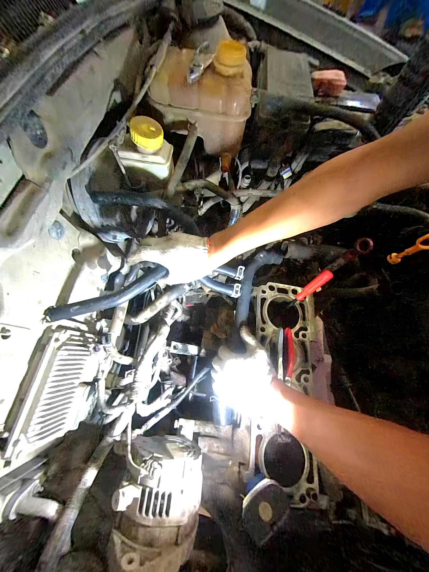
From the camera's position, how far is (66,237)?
12.92 inches

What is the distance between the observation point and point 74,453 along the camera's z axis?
410mm

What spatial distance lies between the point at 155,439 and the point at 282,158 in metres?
0.662

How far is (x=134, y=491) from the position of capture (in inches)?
11.21

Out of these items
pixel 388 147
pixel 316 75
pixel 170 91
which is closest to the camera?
pixel 388 147

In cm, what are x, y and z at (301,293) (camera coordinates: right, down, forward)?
(20.1, 1.8, 44.1)

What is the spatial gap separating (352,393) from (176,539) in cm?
57.3

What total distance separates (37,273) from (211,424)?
467 mm

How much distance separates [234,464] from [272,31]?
39.40 inches

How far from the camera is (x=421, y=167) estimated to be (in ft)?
0.756

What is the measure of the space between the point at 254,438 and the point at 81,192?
56.9 centimetres

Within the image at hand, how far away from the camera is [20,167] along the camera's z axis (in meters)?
0.203

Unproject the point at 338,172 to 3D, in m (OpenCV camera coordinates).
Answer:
(0.174, -0.159, 0.269)

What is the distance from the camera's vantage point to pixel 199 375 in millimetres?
501

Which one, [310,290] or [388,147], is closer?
[388,147]

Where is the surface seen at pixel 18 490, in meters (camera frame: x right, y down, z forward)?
(-0.295, 0.307, 0.288)

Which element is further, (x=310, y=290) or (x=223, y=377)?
(x=310, y=290)

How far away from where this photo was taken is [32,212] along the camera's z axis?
0.215 metres

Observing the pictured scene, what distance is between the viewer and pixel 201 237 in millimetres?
370

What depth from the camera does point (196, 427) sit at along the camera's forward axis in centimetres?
46.0

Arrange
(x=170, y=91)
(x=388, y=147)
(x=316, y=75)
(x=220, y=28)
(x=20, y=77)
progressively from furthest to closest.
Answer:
1. (x=316, y=75)
2. (x=220, y=28)
3. (x=170, y=91)
4. (x=388, y=147)
5. (x=20, y=77)

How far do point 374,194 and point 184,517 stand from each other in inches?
21.13
